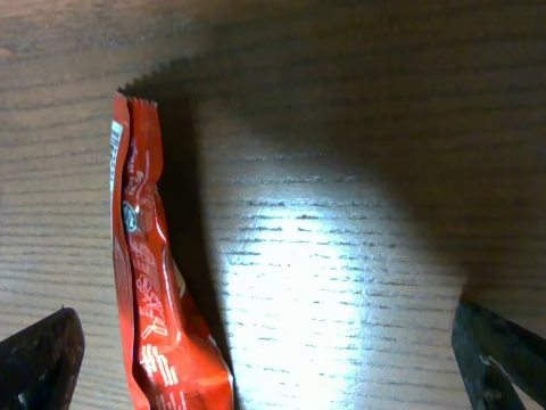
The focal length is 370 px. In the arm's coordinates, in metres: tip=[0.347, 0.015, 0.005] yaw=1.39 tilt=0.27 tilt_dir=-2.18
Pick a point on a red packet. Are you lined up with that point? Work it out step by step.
Red packet: pixel (176, 370)
Spot straight below the gripper: (274, 301)
Offset right in the picture ≈ -0.026 m
Offset up in the picture ≈ -0.020 m
Picture right, in the arm's axes = (cos(yaw), sin(yaw)) = (cos(1.39), sin(1.39)) = (0.180, 0.984)
Picture up, in the arm's axes = (-sin(yaw), cos(yaw)) = (-0.984, 0.180)
Move = offset right · picture right + offset up · picture up = -0.026 · (0.180, 0.984) + (-0.020) · (-0.984, 0.180) = (0.015, -0.029) m
Target = tip + move = (0.347, 0.015) + (0.015, -0.029) = (0.362, -0.014) m
Distance to move = √(0.015² + (-0.029)²) = 0.033 m
Lined up (within 0.02 m)? 0.033 ≥ 0.02, so no
